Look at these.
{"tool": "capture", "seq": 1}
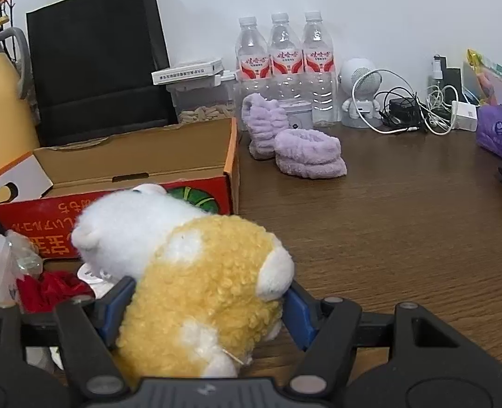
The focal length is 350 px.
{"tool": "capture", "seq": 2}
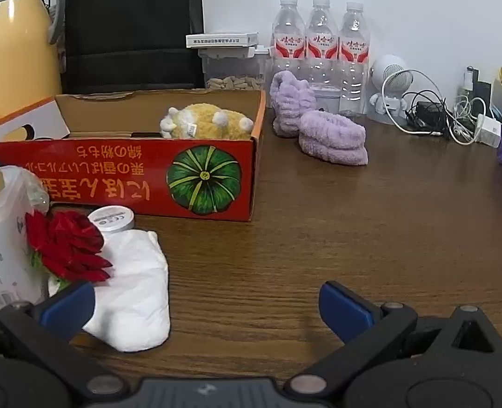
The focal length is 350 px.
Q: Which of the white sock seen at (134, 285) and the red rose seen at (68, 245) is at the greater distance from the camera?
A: The white sock
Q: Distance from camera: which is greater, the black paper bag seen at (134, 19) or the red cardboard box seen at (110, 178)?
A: The black paper bag
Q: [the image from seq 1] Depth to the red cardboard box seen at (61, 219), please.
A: Roughly 26.8 centimetres
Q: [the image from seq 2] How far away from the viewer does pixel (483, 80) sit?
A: Roughly 61.5 centimetres
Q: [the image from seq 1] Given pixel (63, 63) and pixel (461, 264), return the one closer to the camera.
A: Pixel (461, 264)
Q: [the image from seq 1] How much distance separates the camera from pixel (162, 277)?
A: Roughly 11.8 centimetres
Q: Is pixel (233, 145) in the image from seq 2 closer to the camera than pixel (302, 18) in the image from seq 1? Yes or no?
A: Yes
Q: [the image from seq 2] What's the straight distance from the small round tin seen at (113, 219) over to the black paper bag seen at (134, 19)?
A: Roughly 43.2 centimetres
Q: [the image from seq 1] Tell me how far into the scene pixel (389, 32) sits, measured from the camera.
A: Roughly 62.1 centimetres
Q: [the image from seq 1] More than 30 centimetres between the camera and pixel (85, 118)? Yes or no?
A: Yes
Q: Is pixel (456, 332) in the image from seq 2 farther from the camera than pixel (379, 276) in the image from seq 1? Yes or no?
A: No
